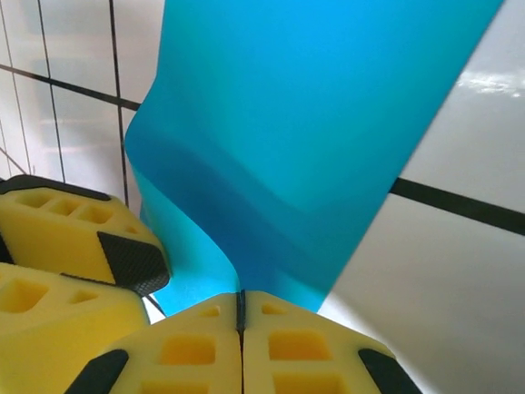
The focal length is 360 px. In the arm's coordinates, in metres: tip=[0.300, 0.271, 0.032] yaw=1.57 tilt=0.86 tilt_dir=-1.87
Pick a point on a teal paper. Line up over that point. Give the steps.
Teal paper: pixel (308, 72)
Where the gripper would land: (288, 286)
Gap right in the image ~ 0.006 m
Gap up in the image ~ 0.060 m
Image right, in the arm's axes = (cos(yaw), sin(yaw)) = (cos(1.57), sin(1.57)) = (0.001, 1.000)
Image up, in the arm's axes = (-sin(yaw), cos(yaw)) = (-1.000, 0.001)
Move = gap right * image right + gap up * image up = 0.006 * (0.001, 1.000) + 0.060 * (-1.000, 0.001) = (-0.060, 0.006) m
New position = tip + move = (0.300, 0.271) + (-0.060, 0.006) = (0.240, 0.277) m
Length of the move = sqrt((-0.060)**2 + 0.006**2) = 0.060 m
Lined up before the move (within 0.02 m)? 0.060 >= 0.02, so no
